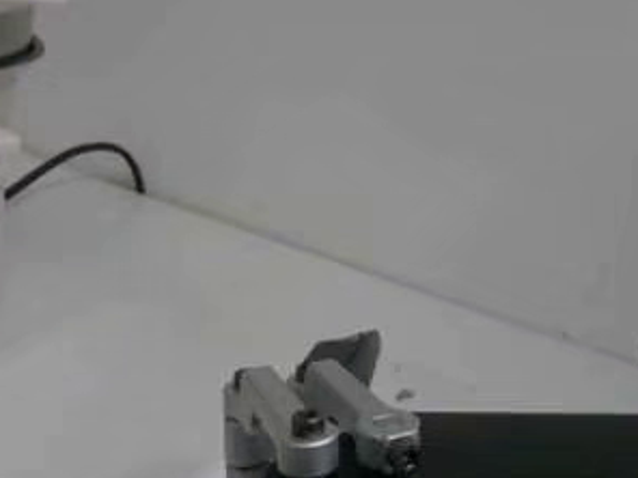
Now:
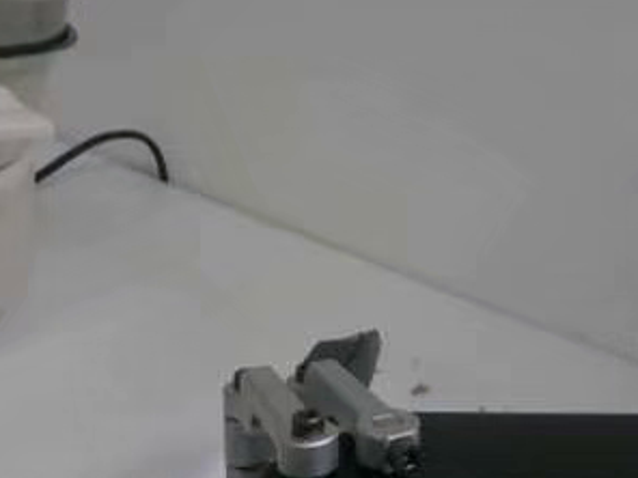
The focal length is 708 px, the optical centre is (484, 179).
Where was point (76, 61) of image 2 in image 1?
[48, 71]
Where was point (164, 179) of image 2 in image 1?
[141, 191]
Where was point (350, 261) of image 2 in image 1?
[333, 268]
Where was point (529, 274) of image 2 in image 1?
[513, 275]
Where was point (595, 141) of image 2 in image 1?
[576, 140]
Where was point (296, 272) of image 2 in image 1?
[278, 280]
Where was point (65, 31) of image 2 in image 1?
[31, 43]
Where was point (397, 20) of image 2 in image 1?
[374, 24]
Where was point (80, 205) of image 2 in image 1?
[56, 219]
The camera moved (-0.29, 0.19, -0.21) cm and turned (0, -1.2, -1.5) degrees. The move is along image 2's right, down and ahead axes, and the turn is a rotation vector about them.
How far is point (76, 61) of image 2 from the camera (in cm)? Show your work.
Same point in image 1: (48, 71)
Lens distortion: small
With the camera's turn undone = (48, 71) rotated by (0, 1.2, 1.5) degrees = (71, 61)
Parallax in x = 71 - 76 = -5 px, too small to triangulate
Depth ≈ 63.0 cm
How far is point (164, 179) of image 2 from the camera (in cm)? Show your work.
Same point in image 1: (141, 191)
Lens distortion: small
With the camera's turn undone = (141, 191) rotated by (0, 1.2, 1.5) degrees = (159, 182)
Parallax in x = 159 - 164 = -5 px, too small to triangulate
Depth ≈ 61.8 cm
